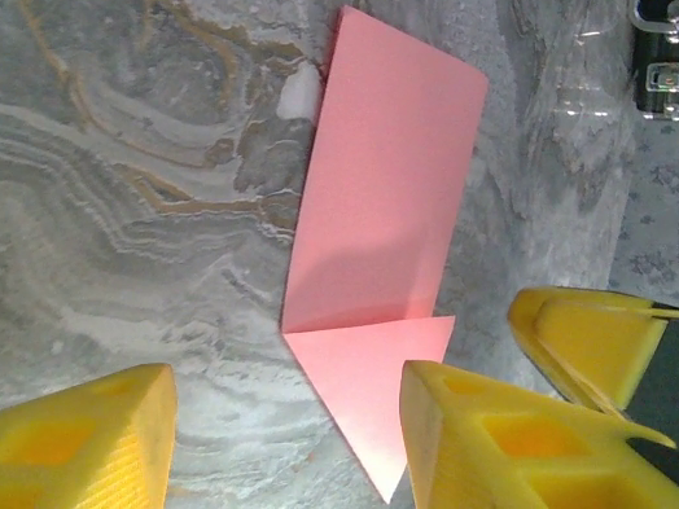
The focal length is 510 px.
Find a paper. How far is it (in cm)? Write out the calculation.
Pixel: (403, 101)
Edges: (346, 439), (416, 40)
Apparent size = sqrt((416 - 346)^2 + (439 - 40)^2) = 405 px
Actual size ≈ 15.5 cm
Distance from the camera = focal length * actual size / apparent size = 510 * 15.5 / 405 = 19.5 cm
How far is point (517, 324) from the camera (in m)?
0.219
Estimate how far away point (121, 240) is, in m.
0.111
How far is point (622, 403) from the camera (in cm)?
17.5
